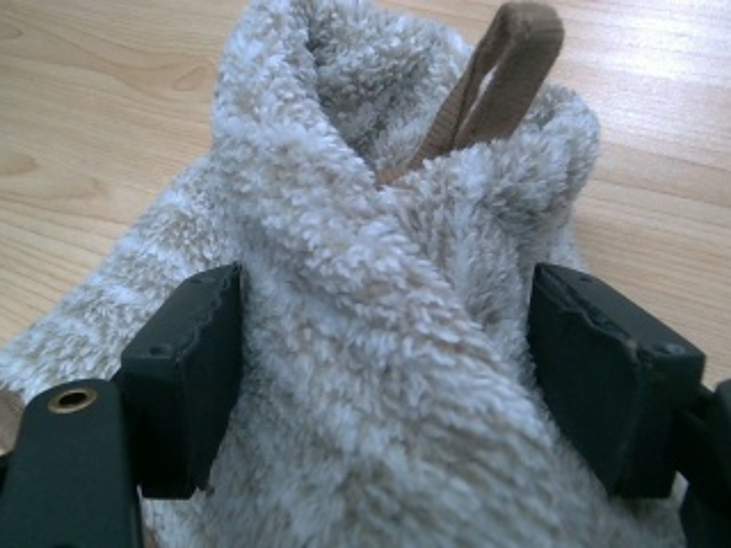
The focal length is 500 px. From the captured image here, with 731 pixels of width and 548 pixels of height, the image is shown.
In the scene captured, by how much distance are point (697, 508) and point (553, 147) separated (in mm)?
61

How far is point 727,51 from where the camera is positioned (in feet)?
0.55

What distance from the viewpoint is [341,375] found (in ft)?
0.26

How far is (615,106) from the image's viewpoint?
0.537ft

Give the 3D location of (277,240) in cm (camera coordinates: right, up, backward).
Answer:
(-1.5, 0.6, -8.7)

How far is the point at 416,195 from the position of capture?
9.1cm

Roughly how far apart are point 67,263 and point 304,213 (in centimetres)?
11.9

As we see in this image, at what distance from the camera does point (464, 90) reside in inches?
3.82

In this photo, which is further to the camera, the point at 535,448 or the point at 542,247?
the point at 542,247

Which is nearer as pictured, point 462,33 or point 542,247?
point 542,247

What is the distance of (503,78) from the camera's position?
9.2cm

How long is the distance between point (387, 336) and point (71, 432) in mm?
43

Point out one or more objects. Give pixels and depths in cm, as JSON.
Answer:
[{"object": "wooden table", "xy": [10, 126], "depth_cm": 20.0}, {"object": "fluffy cloth", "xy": [378, 284], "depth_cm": 7.7}, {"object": "fluffy towel", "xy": [378, 320], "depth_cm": 7.5}]

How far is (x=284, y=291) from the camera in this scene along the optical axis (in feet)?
0.28

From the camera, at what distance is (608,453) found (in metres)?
0.07

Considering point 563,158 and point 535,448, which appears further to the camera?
point 563,158

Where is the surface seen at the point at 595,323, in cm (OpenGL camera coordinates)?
(3.4, -0.7, -7.6)
